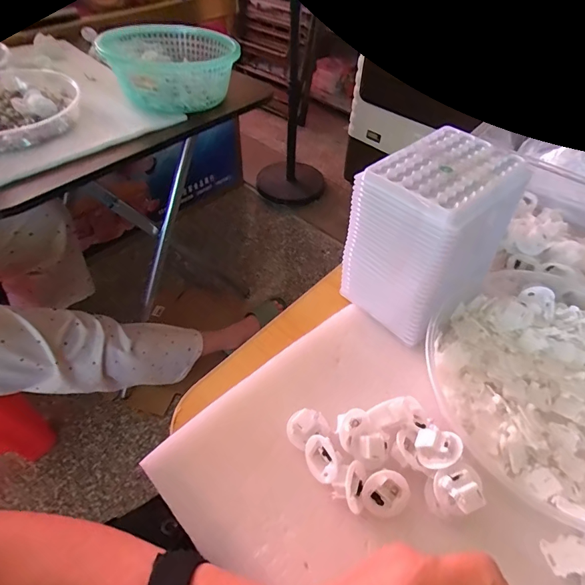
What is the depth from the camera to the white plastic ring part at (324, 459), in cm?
28.4
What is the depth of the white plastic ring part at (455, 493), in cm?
26.6
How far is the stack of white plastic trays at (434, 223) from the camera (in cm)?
36.6
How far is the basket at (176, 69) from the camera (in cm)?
73.4
